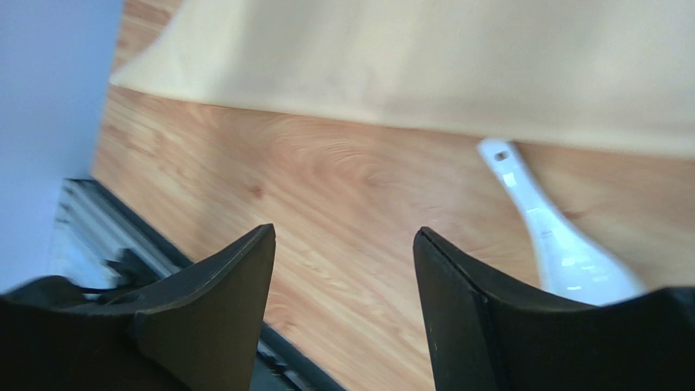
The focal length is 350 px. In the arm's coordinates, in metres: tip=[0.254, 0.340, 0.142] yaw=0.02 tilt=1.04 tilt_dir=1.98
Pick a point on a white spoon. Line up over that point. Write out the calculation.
White spoon: at (582, 272)
Where the gripper would land: (439, 222)
Gap right in the image ≈ 0.086 m
Gap up in the image ≈ -0.028 m
Image right, in the arm's axes = (cos(yaw), sin(yaw)) = (cos(0.02), sin(0.02)) = (1.000, 0.020)
Image up, in the arm's axes = (-sin(yaw), cos(yaw)) = (-0.020, 1.000)
Move = gap right × image right + gap up × image up = 0.086 × (1.000, 0.020) + (-0.028) × (-0.020, 1.000) = (0.087, -0.026) m
New position = tip + move = (0.254, 0.340) + (0.087, -0.026) = (0.341, 0.314) m
Distance to move = √(0.087² + (-0.026)²) = 0.091 m
Lined up before the move (within 0.02 m)? 0.091 ≥ 0.02, so no
